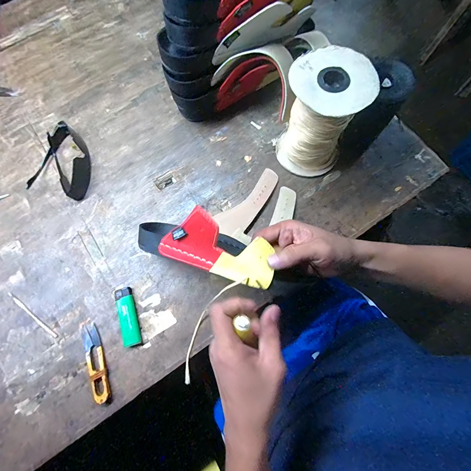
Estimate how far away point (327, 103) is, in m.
0.317
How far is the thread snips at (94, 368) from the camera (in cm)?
35.1
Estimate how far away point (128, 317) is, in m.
0.359
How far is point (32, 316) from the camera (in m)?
0.373
